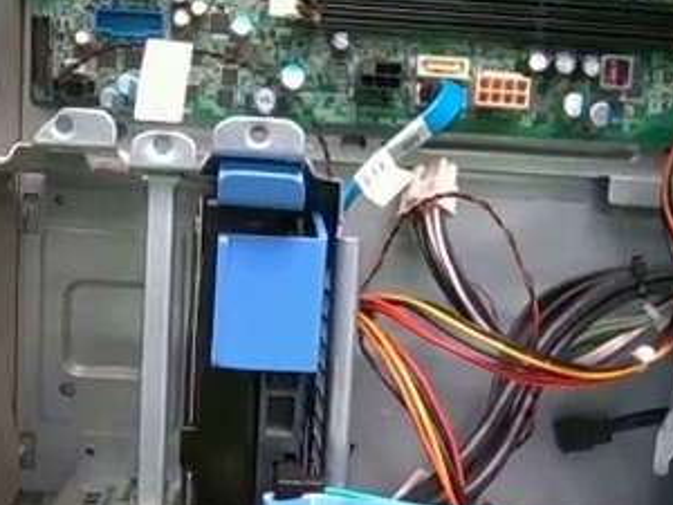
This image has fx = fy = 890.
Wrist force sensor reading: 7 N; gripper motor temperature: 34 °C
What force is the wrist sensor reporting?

7 N

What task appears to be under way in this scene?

Disassembling or servicing a computer

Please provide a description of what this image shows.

The image shows the inside of an opened desktop computer case, with a green circuit board along the top, a bright blue plastic part on a dark component below it, and bundles of multicoloured cables on the right.

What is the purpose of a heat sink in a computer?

A heat sink draws heat away from a component, such as the processor, and disperses it into the air.

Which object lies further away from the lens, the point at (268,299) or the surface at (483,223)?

surface at (483,223)

